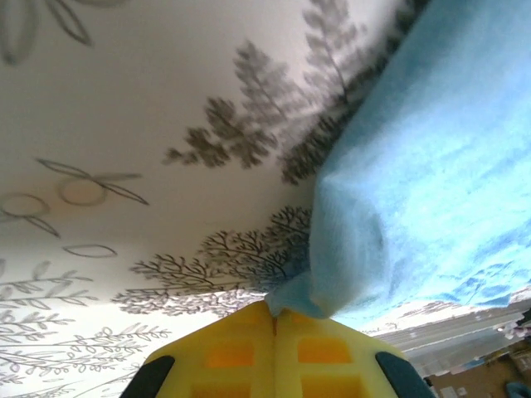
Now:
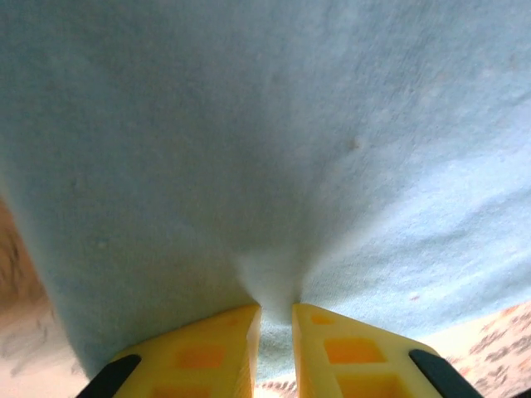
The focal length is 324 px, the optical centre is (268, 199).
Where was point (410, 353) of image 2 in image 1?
on the gripper
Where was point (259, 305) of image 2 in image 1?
moved
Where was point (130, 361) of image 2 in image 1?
on the gripper
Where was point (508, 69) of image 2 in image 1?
out of view
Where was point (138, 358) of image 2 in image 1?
on the gripper
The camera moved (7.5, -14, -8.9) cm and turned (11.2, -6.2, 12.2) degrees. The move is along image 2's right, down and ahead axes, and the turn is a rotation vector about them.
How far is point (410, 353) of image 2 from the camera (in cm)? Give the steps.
In image 1: it moves with the camera, so can't triangulate
Estimated depth: about 6.2 cm
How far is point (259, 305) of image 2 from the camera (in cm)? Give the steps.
In image 1: it moved, so can't triangulate
Estimated depth: about 9.0 cm
